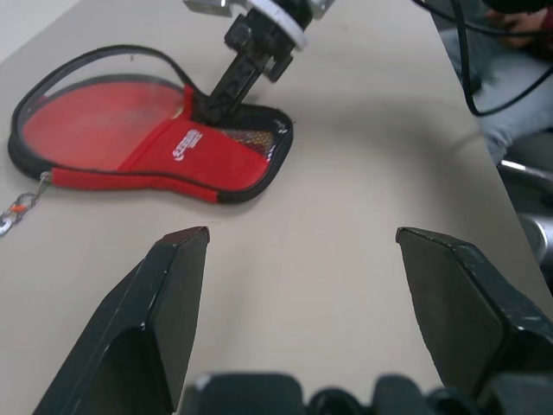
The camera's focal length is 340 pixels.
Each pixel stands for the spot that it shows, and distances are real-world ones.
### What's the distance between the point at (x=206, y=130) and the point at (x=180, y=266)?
245 millimeters.

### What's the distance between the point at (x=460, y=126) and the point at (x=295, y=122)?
174 millimeters.

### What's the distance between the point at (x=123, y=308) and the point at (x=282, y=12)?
256 millimeters.

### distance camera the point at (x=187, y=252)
82 millimeters.

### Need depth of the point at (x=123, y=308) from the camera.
61 millimeters.

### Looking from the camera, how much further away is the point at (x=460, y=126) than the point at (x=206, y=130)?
50 millimeters.

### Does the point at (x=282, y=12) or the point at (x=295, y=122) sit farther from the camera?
The point at (x=295, y=122).

